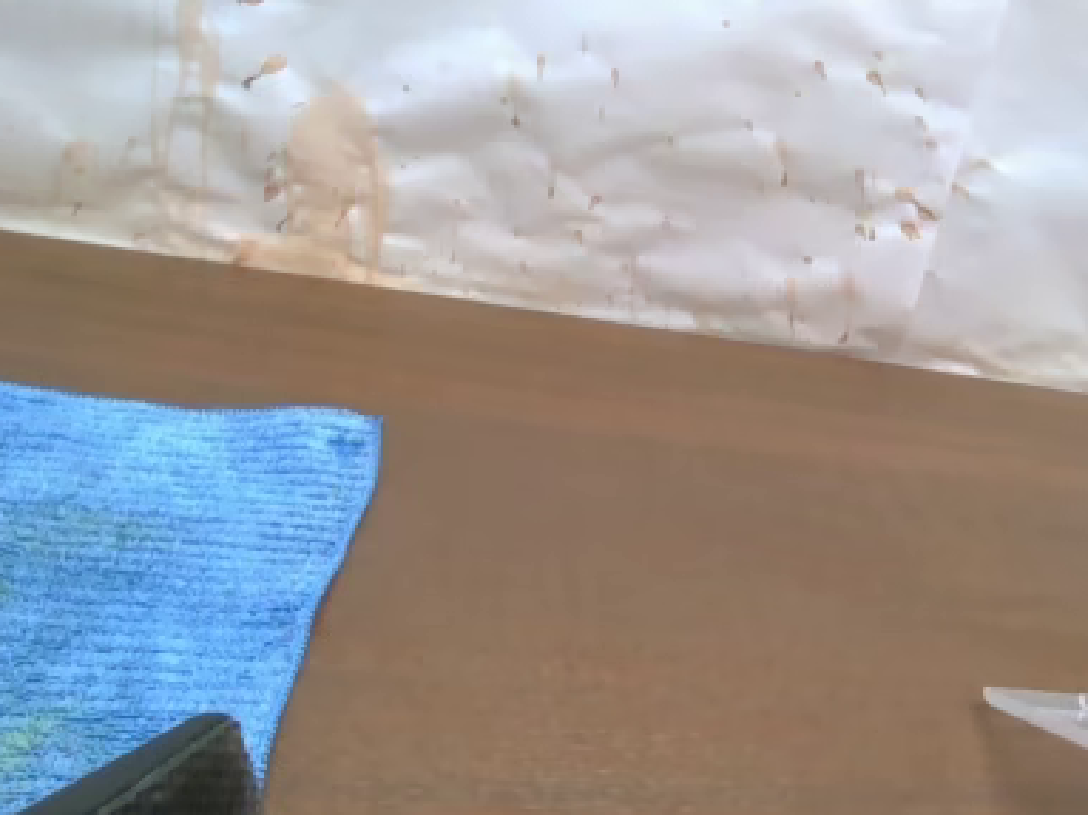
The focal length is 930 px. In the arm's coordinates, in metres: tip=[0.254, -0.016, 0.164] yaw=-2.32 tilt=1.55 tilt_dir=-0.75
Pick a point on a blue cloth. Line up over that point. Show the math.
Blue cloth: pixel (66, 549)
Going straight down, the gripper lands: below the image
Offset right in the image ≈ -0.206 m
Offset up in the image ≈ 0.191 m
Image right, in the arm's axes = (cos(yaw), sin(yaw)) = (cos(-2.32), sin(-2.32)) = (-0.681, -0.732)
Image up, in the arm's axes = (-sin(yaw), cos(yaw)) = (0.732, -0.681)
Move = offset right * image right + offset up * image up = -0.206 * (-0.681, -0.732) + 0.191 * (0.732, -0.681) = (0.280, 0.021) m
Target = tip + move = (0.254, -0.016) + (0.280, 0.021) = (0.534, 0.005) m
Length of the move = sqrt(0.280^2 + 0.021^2) = 0.281 m
Lined up to begin with (within 0.02 m)? 0.281 >= 0.02, so no
